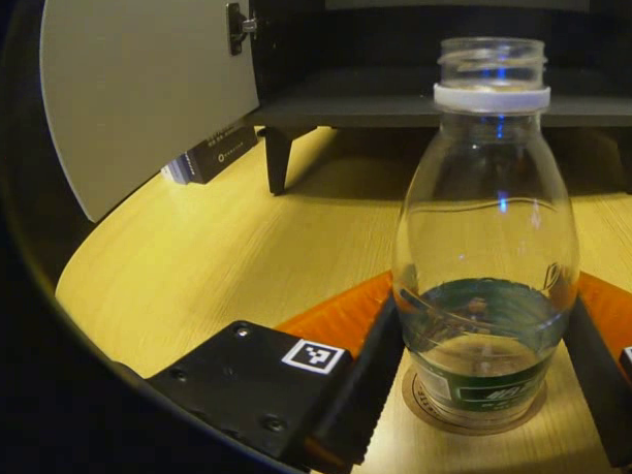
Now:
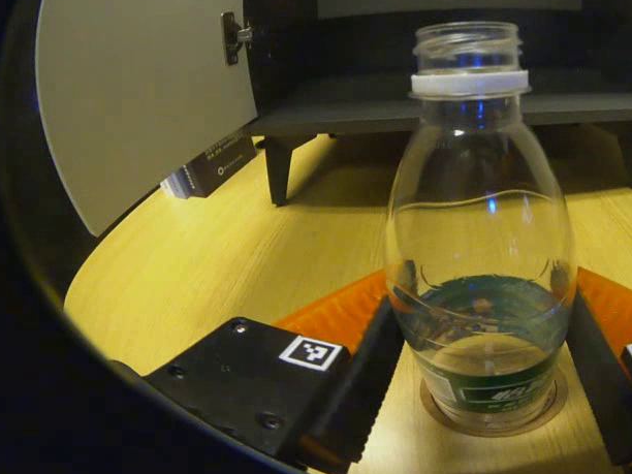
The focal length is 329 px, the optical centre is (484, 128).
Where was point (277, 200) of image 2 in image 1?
[275, 190]
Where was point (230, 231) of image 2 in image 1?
[227, 219]
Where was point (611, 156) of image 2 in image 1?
[610, 161]
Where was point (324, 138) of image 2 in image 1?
[326, 130]
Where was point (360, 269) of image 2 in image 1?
[355, 261]
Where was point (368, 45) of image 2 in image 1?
[373, 39]
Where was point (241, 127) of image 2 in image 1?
[242, 116]
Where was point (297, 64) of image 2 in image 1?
[302, 55]
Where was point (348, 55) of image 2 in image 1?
[353, 47]
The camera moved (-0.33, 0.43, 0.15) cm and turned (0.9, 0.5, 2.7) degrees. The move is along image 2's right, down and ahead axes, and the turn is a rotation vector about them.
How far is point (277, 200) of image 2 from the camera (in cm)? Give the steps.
Match in image 1: (275, 190)
Lens distortion: too large to triangulate
Depth by eye ≈ 34.5 cm
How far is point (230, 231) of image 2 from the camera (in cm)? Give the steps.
Match in image 1: (227, 219)
Lens distortion: too large to triangulate
Depth by eye ≈ 28.8 cm
